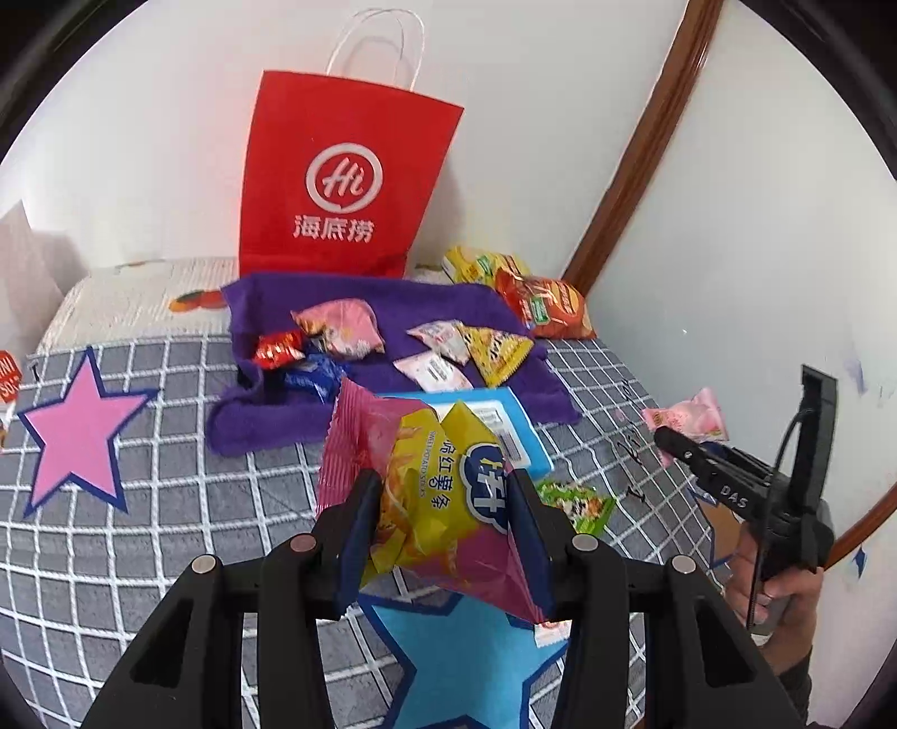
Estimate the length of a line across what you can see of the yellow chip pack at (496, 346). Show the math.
Physical size ≈ 5.9 cm
Edge pixels: (473, 359), (519, 335)
Size in pixels = √((519 - 473)² + (359 - 335)²) = 52 px
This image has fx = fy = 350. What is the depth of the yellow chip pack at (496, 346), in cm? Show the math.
Depth = focal length × physical size / size in pixels = 350 × 5.9 / 52 = 39.7 cm
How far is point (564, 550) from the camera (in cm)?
7.0
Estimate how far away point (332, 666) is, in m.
0.151
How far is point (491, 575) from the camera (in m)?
0.098
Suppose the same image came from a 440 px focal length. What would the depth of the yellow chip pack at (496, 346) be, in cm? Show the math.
Depth = focal length × physical size / size in pixels = 440 × 5.9 / 52 = 49.9 cm
